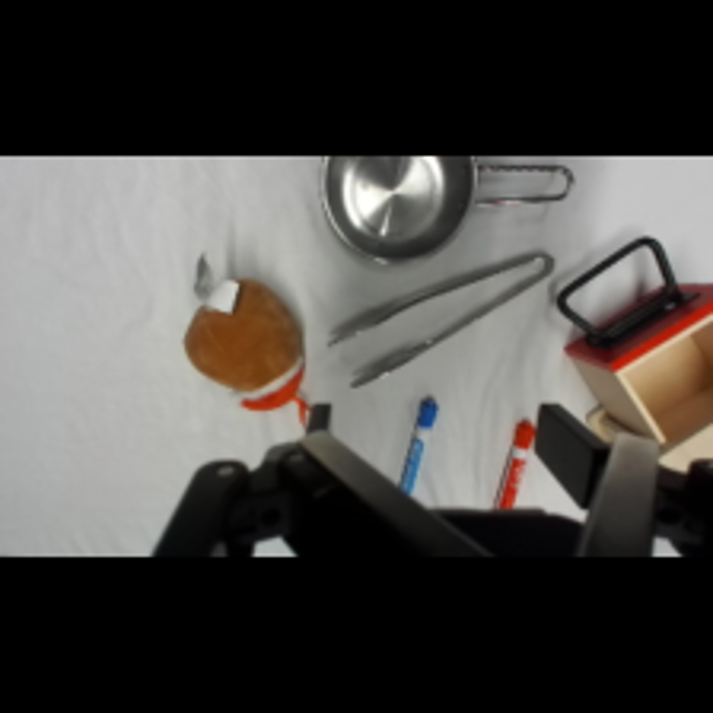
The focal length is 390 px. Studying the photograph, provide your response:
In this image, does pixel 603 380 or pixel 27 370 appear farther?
pixel 27 370

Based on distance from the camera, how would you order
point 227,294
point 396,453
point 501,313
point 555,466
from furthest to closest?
point 396,453, point 501,313, point 227,294, point 555,466

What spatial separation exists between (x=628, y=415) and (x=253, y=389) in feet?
1.22

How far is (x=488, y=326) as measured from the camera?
41.0 centimetres

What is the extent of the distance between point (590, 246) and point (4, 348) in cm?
62.3

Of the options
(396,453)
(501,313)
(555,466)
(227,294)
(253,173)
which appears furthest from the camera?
(396,453)

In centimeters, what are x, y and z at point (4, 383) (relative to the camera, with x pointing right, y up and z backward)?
(-38.6, -2.4, -42.1)

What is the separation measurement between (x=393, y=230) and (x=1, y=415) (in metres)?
0.47

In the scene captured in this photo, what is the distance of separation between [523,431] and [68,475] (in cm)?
53.0

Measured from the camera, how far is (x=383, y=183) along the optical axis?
37.1 cm

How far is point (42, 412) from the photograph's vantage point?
0.43 m

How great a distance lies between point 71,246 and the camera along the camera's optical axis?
0.39m

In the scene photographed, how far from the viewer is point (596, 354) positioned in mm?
380

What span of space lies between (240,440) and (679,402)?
0.49m

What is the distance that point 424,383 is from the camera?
16.77 inches

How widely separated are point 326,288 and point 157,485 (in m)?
0.31

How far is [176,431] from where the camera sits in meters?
0.44

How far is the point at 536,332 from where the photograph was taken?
0.41m

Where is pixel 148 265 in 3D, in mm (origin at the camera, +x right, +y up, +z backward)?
(-213, 98, -391)

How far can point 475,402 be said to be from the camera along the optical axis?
0.43 meters

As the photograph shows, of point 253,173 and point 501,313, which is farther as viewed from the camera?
point 501,313

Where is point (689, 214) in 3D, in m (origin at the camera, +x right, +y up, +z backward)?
(0.333, 0.148, -0.387)

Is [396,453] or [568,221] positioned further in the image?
[396,453]
